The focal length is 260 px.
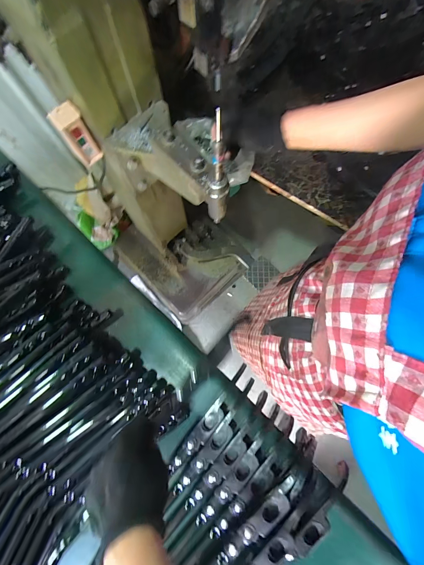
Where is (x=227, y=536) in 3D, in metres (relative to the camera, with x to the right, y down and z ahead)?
(0.021, 0.351, 0.362)

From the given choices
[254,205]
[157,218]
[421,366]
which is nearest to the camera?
[421,366]

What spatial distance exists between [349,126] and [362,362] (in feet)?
1.130

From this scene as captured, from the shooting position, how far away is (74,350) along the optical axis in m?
0.402

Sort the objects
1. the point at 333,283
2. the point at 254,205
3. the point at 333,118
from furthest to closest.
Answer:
the point at 254,205
the point at 333,118
the point at 333,283

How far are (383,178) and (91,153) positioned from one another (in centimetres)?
61.8

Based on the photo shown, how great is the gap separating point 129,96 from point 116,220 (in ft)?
2.563

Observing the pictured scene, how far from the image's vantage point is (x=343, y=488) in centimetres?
40.9

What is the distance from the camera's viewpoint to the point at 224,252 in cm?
115.7

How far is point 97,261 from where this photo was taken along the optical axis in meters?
0.513

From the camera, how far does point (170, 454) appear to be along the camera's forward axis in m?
0.411

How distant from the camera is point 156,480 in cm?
27.6

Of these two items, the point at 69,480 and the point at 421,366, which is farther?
the point at 69,480

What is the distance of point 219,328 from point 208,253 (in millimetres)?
361

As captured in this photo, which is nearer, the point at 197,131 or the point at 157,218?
the point at 197,131

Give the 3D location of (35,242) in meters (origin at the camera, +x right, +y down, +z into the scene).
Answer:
(-0.334, -0.076, 0.496)

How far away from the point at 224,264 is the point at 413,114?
2.986 feet

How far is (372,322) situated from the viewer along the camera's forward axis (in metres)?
0.153

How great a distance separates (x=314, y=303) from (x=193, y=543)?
1.288 ft

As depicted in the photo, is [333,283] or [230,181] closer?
[333,283]

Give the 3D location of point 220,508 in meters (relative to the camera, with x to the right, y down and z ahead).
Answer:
(0.013, 0.330, 0.384)

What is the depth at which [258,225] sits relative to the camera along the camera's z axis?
140.5 centimetres

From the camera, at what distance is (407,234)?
0.532ft
